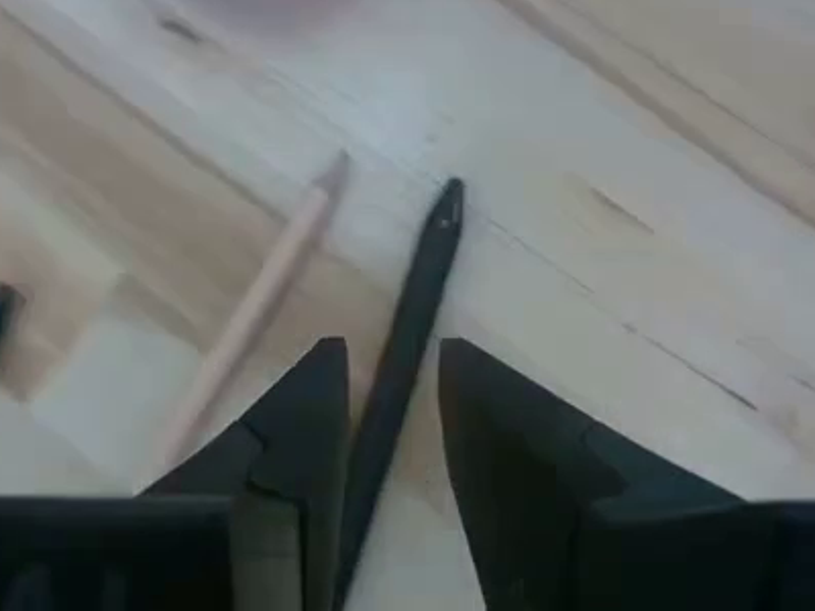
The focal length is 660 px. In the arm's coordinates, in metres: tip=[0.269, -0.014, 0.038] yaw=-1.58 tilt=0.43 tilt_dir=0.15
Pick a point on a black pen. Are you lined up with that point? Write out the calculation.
Black pen: at (410, 314)
Going straight down, the gripper lands at: (387, 335)
Error right in the image ≈ 0.005 m
Error up in the image ≈ 0.005 m
Image right, in the arm's axes = (cos(yaw), sin(yaw)) = (cos(-1.58), sin(-1.58)) = (-0.009, -1.000)
Image up, in the arm's axes = (-sin(yaw), cos(yaw)) = (1.000, -0.009)
Move = error right × image right + error up × image up = 0.005 × (-0.009, -1.000) + 0.005 × (1.000, -0.009) = (0.005, -0.005) m
New position = tip + move = (0.269, -0.014) + (0.005, -0.005) = (0.274, -0.019) m
Distance to move = √(0.005² + (-0.005)²) = 0.007 m
Lined up (within 0.02 m)? 0.007 < 0.02, so yes
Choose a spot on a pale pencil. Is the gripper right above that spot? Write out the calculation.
Pale pencil: at (269, 294)
Going straight down, the gripper lands at: (387, 335)
Error right in the image ≈ -0.030 m
Error up in the image ≈ 0.011 m
Image right, in the arm's axes = (cos(yaw), sin(yaw)) = (cos(-1.58), sin(-1.58)) = (-0.009, -1.000)
Image up, in the arm's axes = (-sin(yaw), cos(yaw)) = (1.000, -0.009)
Move = error right × image right + error up × image up = -0.030 × (-0.009, -1.000) + 0.011 × (1.000, -0.009) = (0.011, 0.030) m
New position = tip + move = (0.269, -0.014) + (0.011, 0.030) = (0.280, 0.016) m
Distance to move = √(0.011² + 0.030²) = 0.032 m
Lined up (within 0.02 m)? 0.032 ≥ 0.02, so no
